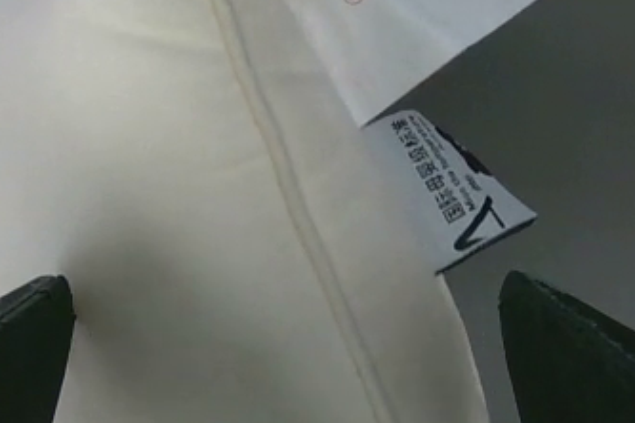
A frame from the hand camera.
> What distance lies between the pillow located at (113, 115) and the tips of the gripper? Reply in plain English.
The gap is 5.1 cm.
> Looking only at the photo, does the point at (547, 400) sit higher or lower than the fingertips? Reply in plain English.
The point at (547, 400) is lower in the photo.
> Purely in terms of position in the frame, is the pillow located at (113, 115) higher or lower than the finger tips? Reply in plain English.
The pillow located at (113, 115) is higher in the frame.
